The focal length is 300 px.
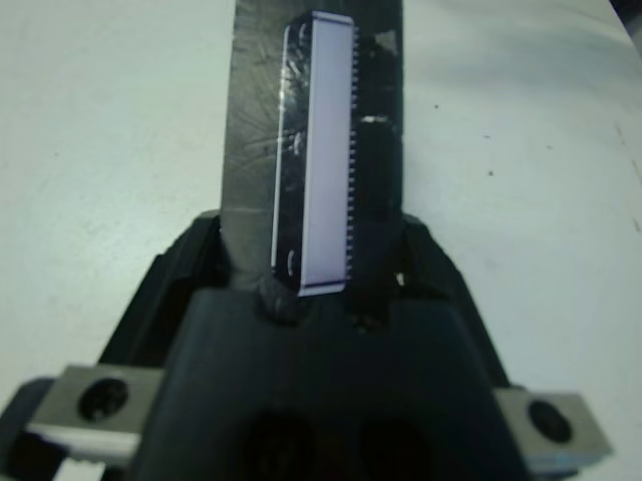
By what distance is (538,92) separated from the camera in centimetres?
19.5

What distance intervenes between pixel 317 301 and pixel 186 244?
4.2 cm

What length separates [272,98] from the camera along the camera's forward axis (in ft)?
0.33

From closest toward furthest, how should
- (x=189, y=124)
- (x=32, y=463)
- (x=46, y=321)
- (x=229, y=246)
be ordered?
(x=32, y=463)
(x=229, y=246)
(x=46, y=321)
(x=189, y=124)

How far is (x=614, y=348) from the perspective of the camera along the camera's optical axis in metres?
0.14

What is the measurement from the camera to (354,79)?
0.10 metres

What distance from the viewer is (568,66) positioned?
0.21 metres

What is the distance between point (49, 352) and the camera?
12.0 cm

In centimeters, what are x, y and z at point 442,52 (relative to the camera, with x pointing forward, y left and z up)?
(20.0, -9.3, 13.0)

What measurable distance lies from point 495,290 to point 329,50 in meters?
0.13

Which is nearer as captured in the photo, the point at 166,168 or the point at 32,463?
the point at 32,463

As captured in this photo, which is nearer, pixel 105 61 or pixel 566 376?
pixel 566 376

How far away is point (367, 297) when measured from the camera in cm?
9.0

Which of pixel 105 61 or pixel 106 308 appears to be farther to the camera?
pixel 105 61

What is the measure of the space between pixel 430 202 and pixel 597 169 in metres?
0.12

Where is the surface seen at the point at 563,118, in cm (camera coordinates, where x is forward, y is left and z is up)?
(18.9, -16.7, 8.1)

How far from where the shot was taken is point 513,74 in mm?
198

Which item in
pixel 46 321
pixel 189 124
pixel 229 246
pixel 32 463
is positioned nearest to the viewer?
pixel 32 463

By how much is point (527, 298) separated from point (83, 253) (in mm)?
213

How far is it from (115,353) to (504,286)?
161 millimetres

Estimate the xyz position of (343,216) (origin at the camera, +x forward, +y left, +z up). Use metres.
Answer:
(0.093, -0.012, 0.008)

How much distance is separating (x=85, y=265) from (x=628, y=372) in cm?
25.9

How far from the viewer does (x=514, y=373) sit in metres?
0.13
